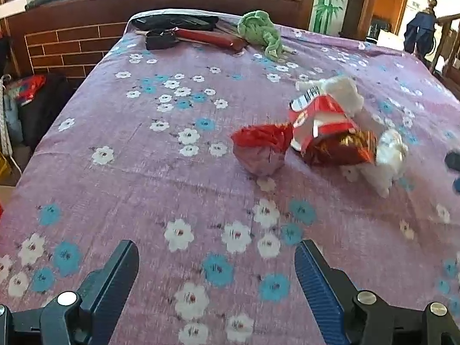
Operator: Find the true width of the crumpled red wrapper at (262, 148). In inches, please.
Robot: 2 in.
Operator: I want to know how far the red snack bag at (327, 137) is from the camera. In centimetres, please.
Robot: 24 cm.
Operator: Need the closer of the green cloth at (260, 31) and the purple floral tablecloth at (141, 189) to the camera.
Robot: The purple floral tablecloth.
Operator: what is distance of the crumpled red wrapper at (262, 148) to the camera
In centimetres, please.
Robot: 22 cm.
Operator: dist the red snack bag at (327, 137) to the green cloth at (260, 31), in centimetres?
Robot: 36 cm.
